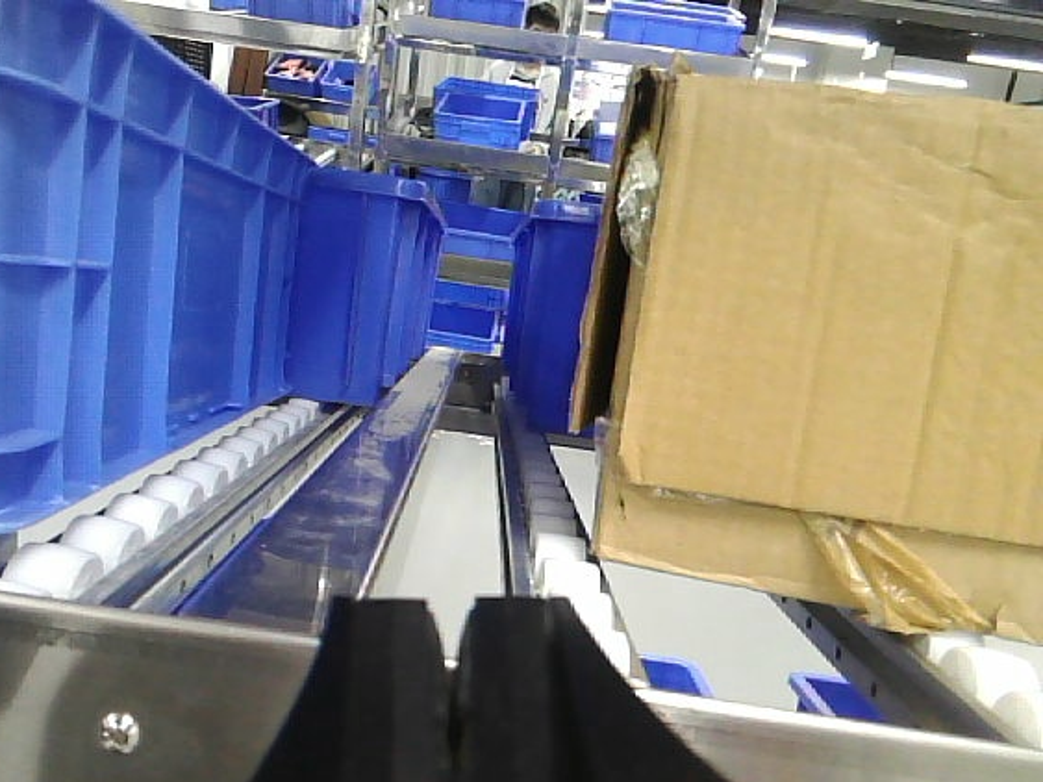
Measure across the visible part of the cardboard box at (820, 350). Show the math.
Real size ≈ 19.2 cm
Edge pixels: (801, 599), (842, 89)
Apparent size = √((842 - 801)² + (599 - 89)²) = 512 px
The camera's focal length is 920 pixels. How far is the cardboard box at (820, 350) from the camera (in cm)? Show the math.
Depth = focal length × real size / apparent size = 920 × 19.2 / 512 = 34.5 cm
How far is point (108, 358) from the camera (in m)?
0.33
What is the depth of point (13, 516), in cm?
28.1
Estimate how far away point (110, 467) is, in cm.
34.6
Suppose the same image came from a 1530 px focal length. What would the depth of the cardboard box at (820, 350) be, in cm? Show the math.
Depth = focal length × real size / apparent size = 1530 × 19.2 / 512 = 57.4 cm
